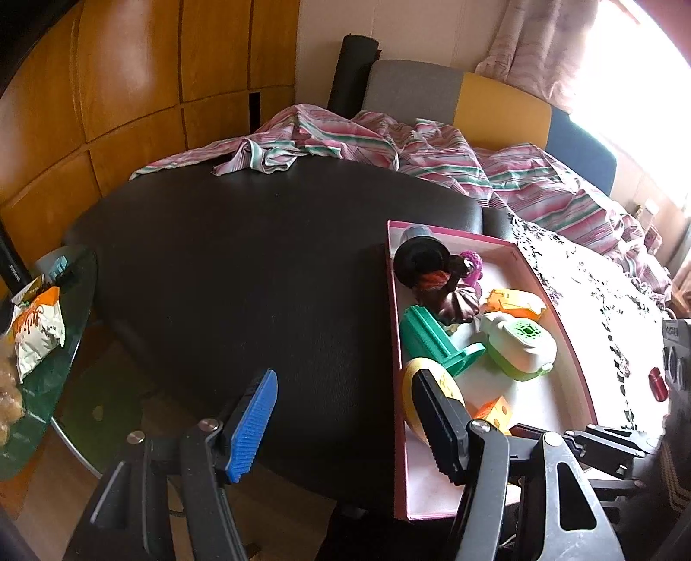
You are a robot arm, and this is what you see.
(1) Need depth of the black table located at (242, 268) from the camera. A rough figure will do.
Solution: 289mm
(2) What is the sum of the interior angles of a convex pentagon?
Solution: 540 degrees
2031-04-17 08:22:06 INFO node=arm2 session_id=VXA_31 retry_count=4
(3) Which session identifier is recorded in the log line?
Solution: The recorded session identifier is VXA_31.
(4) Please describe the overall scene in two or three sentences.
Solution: An indoor space contains a large black surface with a striped cloth lying along its far edge, in front of wooden panelling and a bright window. On the right, a pink-edged box holds an assortment of colourful objects, while packaged items rest on a green surface at the left. Black mechanical gripper parts, one with a blue ribbed pad, are visible in the foreground.
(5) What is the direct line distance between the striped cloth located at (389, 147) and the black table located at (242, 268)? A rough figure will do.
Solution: 506mm
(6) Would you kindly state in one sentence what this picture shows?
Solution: The picture shows robotic gripper parts in front of a black surface and a box of assorted colourful items in a room.
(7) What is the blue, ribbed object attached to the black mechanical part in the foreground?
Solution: A gripper finger pad
